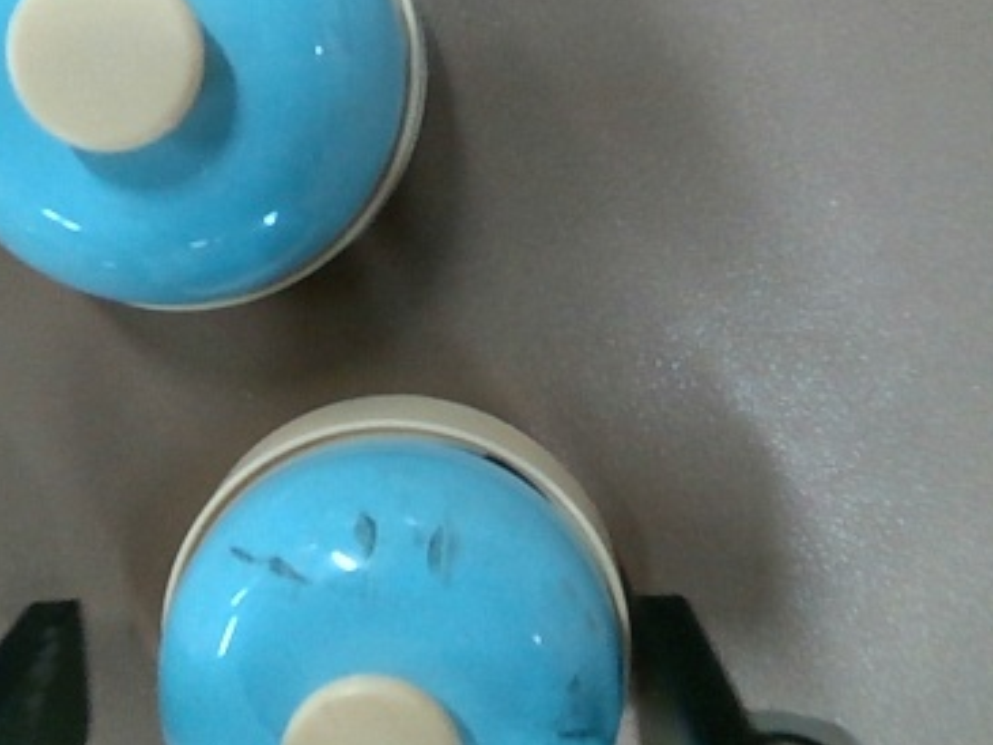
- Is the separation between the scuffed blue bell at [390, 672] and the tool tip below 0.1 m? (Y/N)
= Y.
